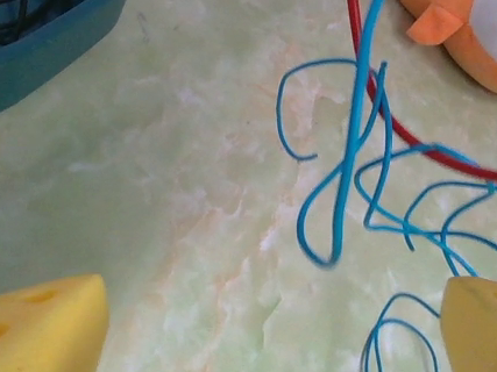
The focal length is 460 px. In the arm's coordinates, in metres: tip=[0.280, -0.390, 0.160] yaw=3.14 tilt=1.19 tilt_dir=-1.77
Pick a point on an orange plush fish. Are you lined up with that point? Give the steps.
Orange plush fish: at (490, 23)
Going straight down, the gripper lands at: (135, 366)
Gap right in the picture ≈ 0.232 m
Gap up in the picture ≈ 0.265 m
Picture right, in the arm's axes = (cos(yaw), sin(yaw)) = (cos(3.14), sin(3.14)) = (-1.000, 0.002)
Picture up, in the arm's axes = (-sin(yaw), cos(yaw)) = (-0.002, -1.000)
Move = gap right × picture right + gap up × picture up = 0.232 × (-1.000, 0.002) + 0.265 × (-0.002, -1.000) = (-0.233, -0.265) m
Goal = tip + move = (0.280, -0.390) + (-0.233, -0.265) = (0.047, -0.655) m
Length of the move = √((-0.233)² + (-0.265)²) = 0.353 m
Lined up (within 0.02 m)? 0.353 ≥ 0.02, so no
